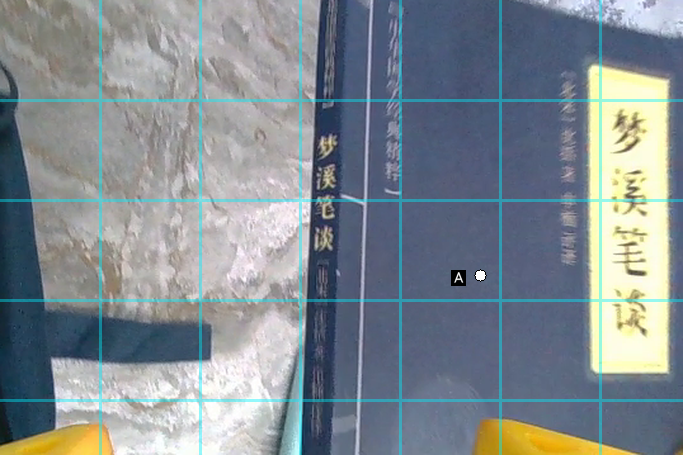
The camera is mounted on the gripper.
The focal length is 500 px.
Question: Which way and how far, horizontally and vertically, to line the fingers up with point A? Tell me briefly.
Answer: Approximately 5.0 cm to the right and 1.3 cm up.

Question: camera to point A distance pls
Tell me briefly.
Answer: Roughly 12.9 cm from the viewpoint.

